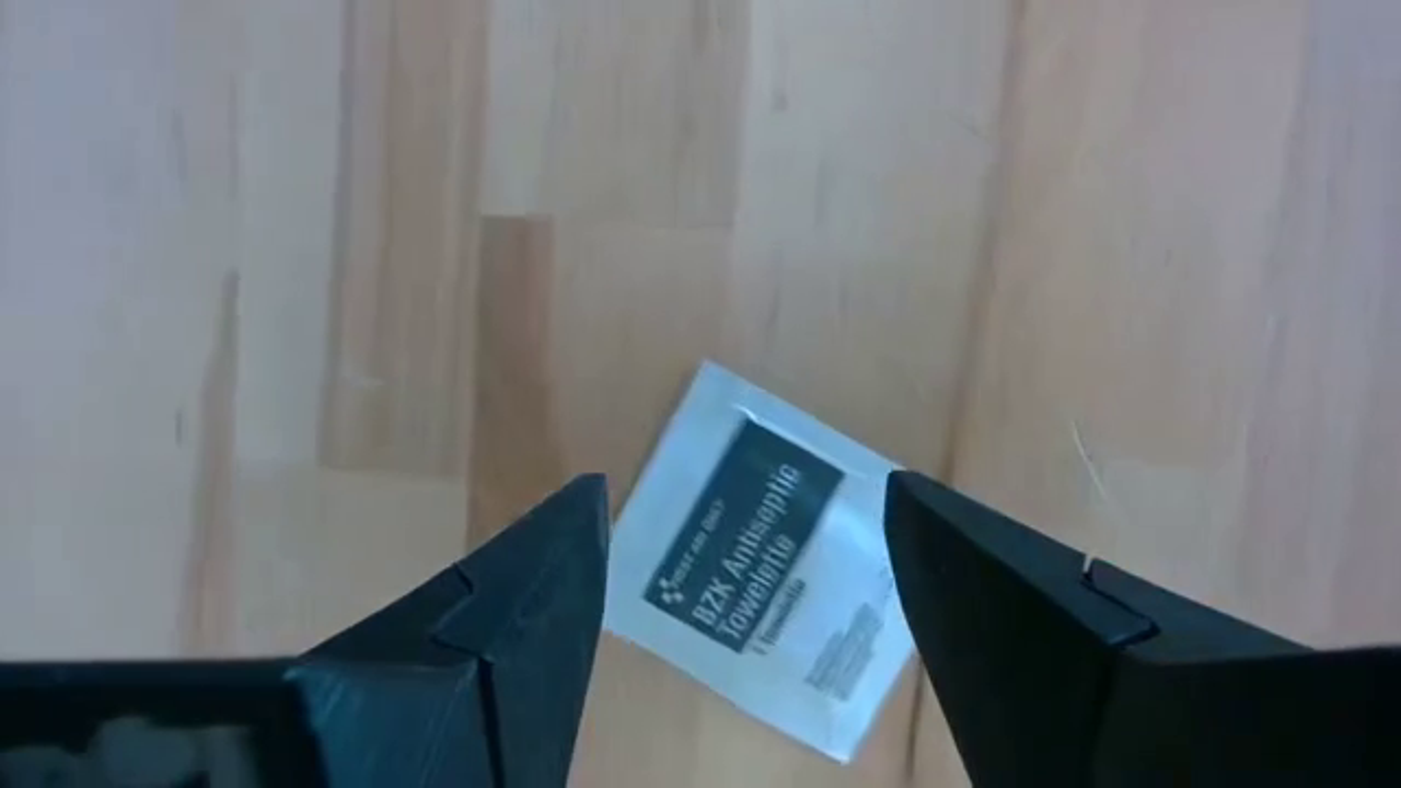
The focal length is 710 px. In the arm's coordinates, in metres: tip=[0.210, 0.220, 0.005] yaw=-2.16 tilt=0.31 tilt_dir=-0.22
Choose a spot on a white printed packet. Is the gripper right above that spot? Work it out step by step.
White printed packet: at (751, 583)
Where the gripper would land: (767, 492)
Gap right in the image ≈ -0.002 m
Gap up in the image ≈ -0.016 m
Image right, in the arm's axes = (cos(yaw), sin(yaw)) = (cos(-2.16), sin(-2.16)) = (-0.556, -0.831)
Image up, in the arm's axes = (-sin(yaw), cos(yaw)) = (0.831, -0.556)
Move = gap right * image right + gap up * image up = -0.002 * (-0.556, -0.831) + (-0.016) * (0.831, -0.556) = (-0.012, 0.011) m
Target = tip + move = (0.210, 0.220) + (-0.012, 0.011) = (0.198, 0.231) m
Distance to move = sqrt((-0.012)^2 + 0.011^2) = 0.016 m
Lined up (within 0.02 m)? 0.016 < 0.02, so yes
